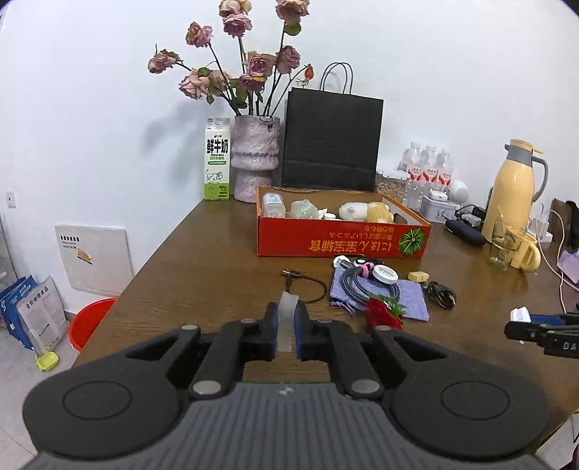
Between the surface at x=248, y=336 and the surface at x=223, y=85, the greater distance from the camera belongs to the surface at x=223, y=85.
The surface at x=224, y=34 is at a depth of 0.62 metres.
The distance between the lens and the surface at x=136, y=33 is 0.59 metres.
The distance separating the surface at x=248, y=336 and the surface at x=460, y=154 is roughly 0.98 metres.
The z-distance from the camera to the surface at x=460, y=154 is 0.77 metres.
